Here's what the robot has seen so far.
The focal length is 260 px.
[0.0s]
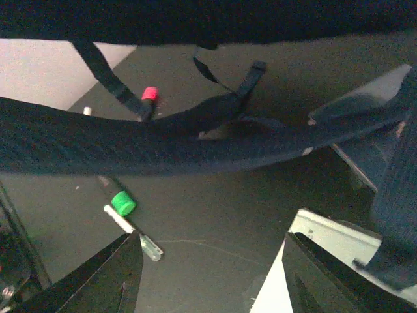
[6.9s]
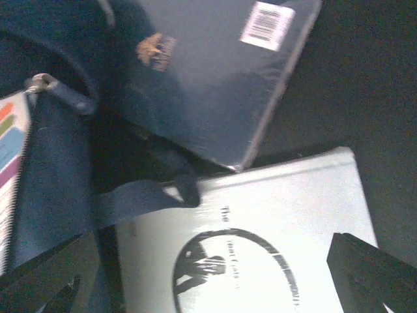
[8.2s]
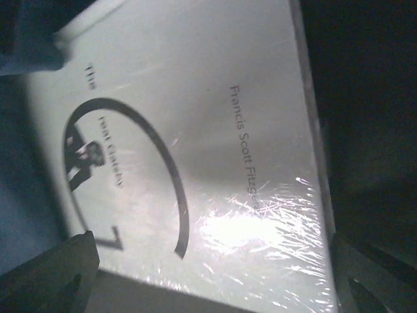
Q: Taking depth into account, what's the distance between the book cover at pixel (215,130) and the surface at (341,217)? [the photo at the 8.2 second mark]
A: 60 mm.
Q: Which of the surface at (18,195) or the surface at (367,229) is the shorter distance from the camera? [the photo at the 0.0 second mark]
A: The surface at (367,229).
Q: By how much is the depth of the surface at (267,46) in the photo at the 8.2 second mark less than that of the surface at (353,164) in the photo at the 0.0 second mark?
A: 204 mm.
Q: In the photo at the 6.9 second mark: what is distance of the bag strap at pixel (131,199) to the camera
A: 180 mm.
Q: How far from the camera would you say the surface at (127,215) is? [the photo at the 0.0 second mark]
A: 378 mm.
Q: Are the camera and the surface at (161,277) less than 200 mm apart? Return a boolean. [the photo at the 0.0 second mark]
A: False
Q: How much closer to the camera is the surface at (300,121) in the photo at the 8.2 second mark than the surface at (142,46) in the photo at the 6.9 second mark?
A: 164 mm.
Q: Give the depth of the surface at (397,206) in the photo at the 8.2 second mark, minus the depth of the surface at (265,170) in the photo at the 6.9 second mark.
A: -114 mm.
